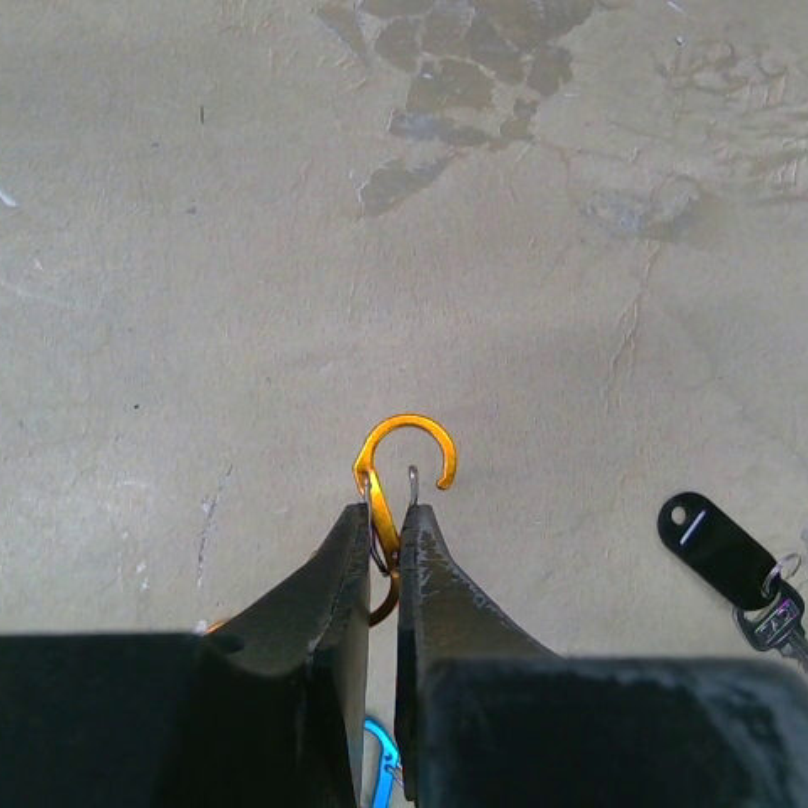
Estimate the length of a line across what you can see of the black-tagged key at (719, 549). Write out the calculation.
Real size ≈ 2.2 cm
Edge pixels: (698, 575), (739, 527)
Apparent size = √((739 − 698)² + (575 − 527)²) = 63 px
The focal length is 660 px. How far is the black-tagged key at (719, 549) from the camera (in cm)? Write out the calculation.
Distance = focal length × real size ÷ apparent size = 660 × 2.2 ÷ 63 = 23.0 cm
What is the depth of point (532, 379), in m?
0.216
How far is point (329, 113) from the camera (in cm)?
21.0
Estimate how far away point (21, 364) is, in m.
0.189
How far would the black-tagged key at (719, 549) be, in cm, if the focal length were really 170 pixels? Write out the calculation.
Distance = focal length × real size ÷ apparent size = 170 × 2.2 ÷ 63 = 5.9 cm
